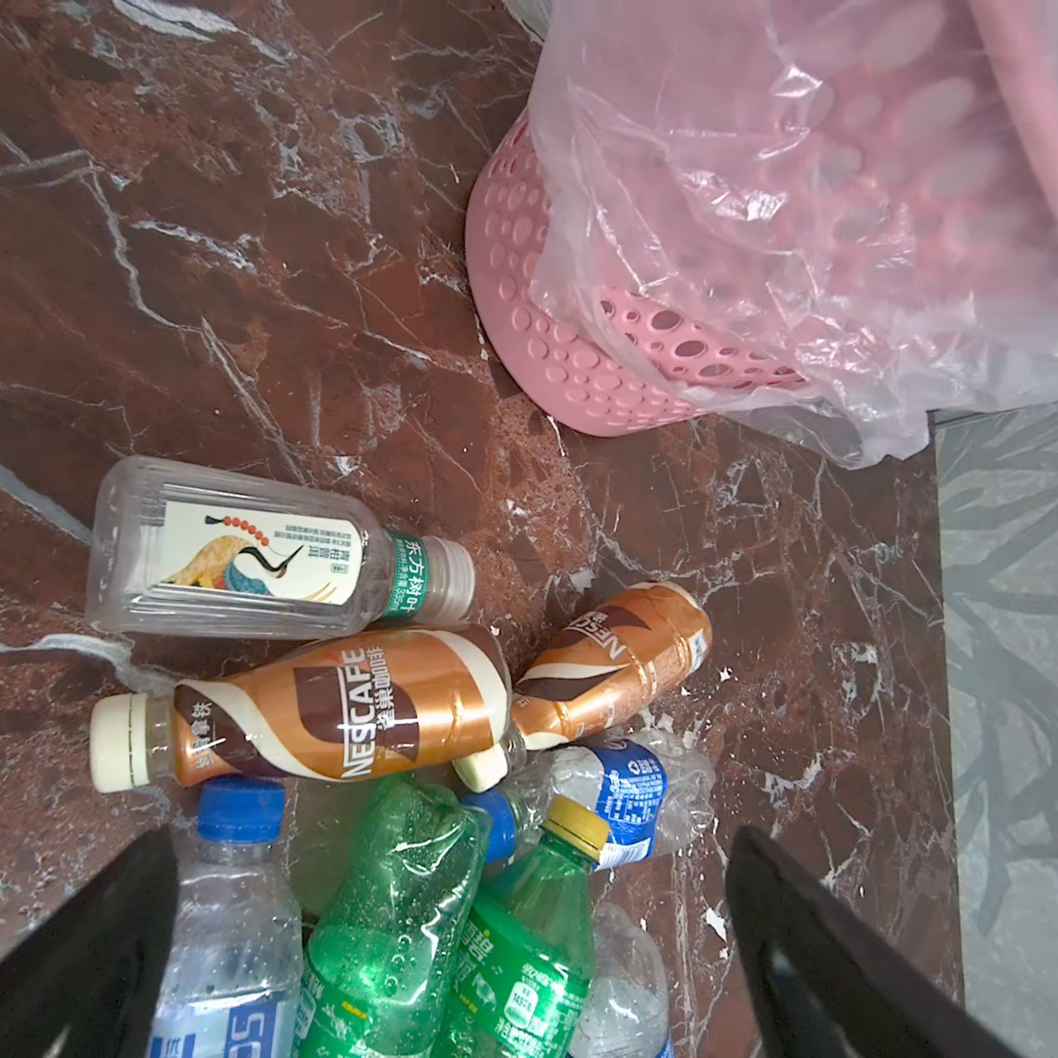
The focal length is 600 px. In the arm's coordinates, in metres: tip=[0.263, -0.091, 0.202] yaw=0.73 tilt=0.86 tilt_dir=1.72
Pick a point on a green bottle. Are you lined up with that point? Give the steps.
Green bottle: pixel (379, 949)
Where the gripper would land if it went straight down: (217, 754)
Error right in the picture ≈ 0.062 m
Error up in the picture ≈ -0.070 m
Picture right, in the arm's axes = (cos(yaw), sin(yaw)) = (cos(0.73), sin(0.73)) = (0.745, 0.667)
Picture up, in the arm's axes = (-sin(yaw), cos(yaw)) = (-0.667, 0.745)
Move = error right × picture right + error up × picture up = 0.062 × (0.745, 0.667) + (-0.070) × (-0.667, 0.745) = (0.093, -0.011) m
Target = tip + move = (0.263, -0.091) + (0.093, -0.011) = (0.356, -0.102) m
Length of the move = √(0.093² + (-0.011)²) = 0.094 m
Lined up (within 0.02 m)? 0.094 ≥ 0.02, so no
